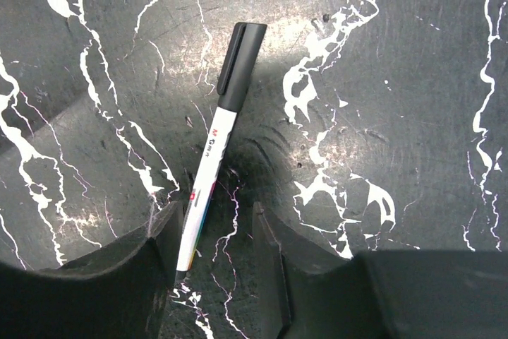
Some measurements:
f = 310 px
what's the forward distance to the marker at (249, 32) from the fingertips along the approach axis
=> 5.2 centimeters
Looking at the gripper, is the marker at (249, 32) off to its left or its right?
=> right
